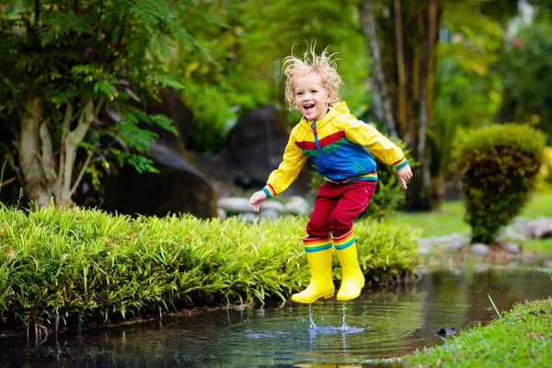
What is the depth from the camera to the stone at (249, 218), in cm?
1052.3
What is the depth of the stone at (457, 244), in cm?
946.1
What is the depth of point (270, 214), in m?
10.66
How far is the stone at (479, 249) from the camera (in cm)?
910.9
